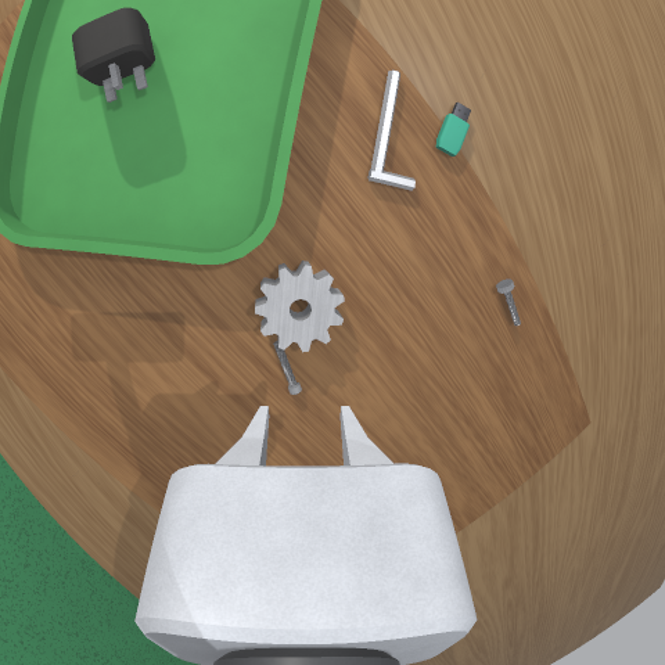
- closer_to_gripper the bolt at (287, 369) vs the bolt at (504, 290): The bolt at (287, 369)
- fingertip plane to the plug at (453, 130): 5.8 in
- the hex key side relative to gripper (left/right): Right
